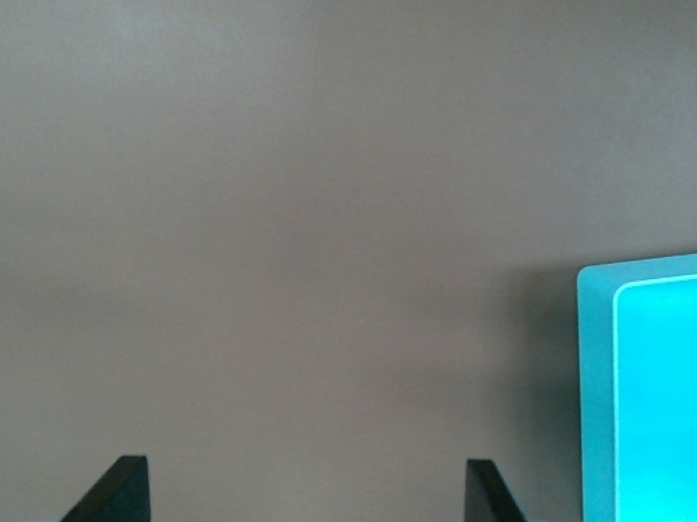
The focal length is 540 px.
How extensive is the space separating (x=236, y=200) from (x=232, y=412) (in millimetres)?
222

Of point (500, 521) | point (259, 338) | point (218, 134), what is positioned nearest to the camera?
point (500, 521)

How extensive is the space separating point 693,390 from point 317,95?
1.570ft

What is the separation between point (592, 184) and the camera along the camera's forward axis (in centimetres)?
50.7

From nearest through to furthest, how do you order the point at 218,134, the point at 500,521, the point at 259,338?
the point at 500,521, the point at 218,134, the point at 259,338

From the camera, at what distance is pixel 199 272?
531 millimetres

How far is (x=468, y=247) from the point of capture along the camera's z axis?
52.1 cm

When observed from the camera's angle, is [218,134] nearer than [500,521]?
No

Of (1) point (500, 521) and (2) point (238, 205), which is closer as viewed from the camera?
(1) point (500, 521)

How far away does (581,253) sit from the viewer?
1.706ft

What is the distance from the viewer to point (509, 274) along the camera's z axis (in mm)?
525

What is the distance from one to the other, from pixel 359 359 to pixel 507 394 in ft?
0.516

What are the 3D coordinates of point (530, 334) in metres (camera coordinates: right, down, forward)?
(0.181, 0.073, 0.538)

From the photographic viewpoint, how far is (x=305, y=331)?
54.1cm

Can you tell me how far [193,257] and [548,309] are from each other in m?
0.352

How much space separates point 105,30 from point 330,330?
346 mm

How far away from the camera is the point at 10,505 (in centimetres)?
59.1

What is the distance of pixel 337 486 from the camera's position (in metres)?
0.578

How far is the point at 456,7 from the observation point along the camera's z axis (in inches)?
18.79

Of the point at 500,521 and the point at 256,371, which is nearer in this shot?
the point at 500,521

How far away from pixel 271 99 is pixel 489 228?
0.774 ft

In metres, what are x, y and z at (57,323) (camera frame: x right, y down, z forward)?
(-0.295, 0.063, 0.545)

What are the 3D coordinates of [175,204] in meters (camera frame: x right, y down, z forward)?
(-0.166, -0.054, 0.517)
